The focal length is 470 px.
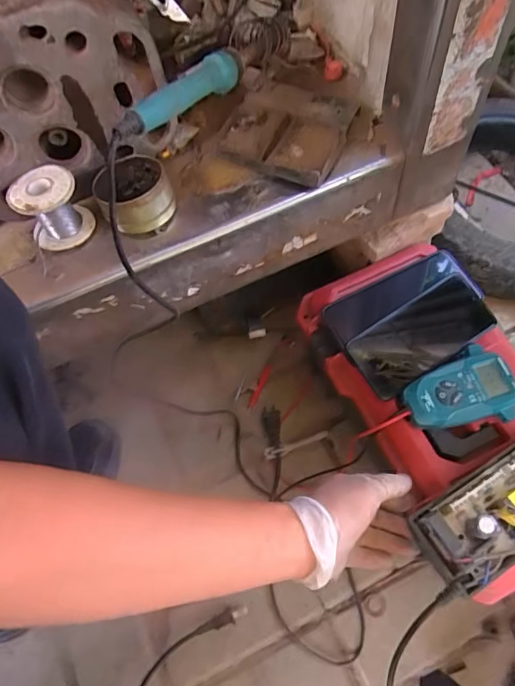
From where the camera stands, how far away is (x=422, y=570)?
559 mm

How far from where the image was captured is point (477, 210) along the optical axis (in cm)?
78.6

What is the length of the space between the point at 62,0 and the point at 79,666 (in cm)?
66.4

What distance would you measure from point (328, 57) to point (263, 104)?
0.084 m

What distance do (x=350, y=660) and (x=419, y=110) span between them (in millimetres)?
588

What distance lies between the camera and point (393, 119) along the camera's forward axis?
1.465 ft

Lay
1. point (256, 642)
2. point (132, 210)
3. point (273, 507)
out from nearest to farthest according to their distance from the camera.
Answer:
1. point (273, 507)
2. point (132, 210)
3. point (256, 642)

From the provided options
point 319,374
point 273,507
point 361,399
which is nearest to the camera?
point 273,507

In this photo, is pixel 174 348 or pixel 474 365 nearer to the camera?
pixel 474 365

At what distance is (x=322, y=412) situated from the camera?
658mm

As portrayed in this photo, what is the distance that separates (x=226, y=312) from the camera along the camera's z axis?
2.345ft

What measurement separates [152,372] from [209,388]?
0.311 ft

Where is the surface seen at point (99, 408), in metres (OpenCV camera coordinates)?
(-0.232, 0.096, 0.712)

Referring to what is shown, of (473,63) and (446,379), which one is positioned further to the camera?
(446,379)

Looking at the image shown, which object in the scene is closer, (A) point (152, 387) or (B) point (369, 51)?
(B) point (369, 51)

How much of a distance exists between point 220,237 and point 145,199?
74 mm

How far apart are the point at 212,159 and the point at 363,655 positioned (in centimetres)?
56.9

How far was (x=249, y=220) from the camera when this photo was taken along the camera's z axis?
0.433 meters

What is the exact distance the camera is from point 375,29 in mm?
398

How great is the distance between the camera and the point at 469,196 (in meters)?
0.794

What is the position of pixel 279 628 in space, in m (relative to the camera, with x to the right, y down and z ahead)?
(0.027, 0.334, 0.557)

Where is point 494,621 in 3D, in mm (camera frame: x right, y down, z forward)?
(274, 320, 538)

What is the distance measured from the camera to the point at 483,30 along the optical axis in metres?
0.361
